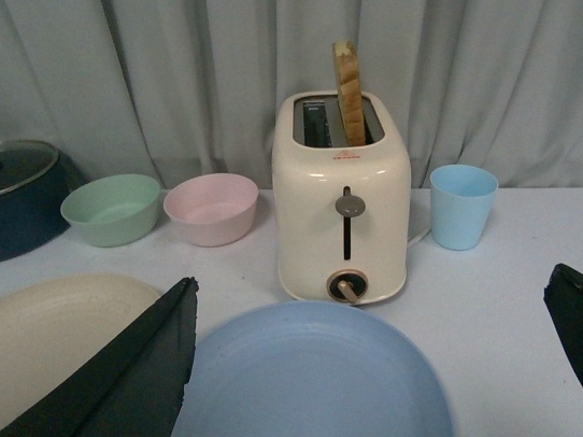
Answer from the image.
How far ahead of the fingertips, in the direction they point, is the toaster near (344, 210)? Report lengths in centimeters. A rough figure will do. approximately 21 centimeters
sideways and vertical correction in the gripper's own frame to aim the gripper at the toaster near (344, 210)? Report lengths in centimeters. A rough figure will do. right by 1 centimeter; down by 12 centimeters
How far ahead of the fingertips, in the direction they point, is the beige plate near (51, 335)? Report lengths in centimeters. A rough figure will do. approximately 20 centimeters
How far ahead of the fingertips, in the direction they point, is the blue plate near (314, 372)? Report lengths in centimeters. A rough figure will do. approximately 16 centimeters
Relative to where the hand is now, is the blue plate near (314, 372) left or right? left
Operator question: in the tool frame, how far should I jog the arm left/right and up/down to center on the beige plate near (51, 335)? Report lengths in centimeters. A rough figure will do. left by 26 centimeters; down by 26 centimeters
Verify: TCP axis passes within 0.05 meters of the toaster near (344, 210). no
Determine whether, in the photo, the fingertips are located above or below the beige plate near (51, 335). above
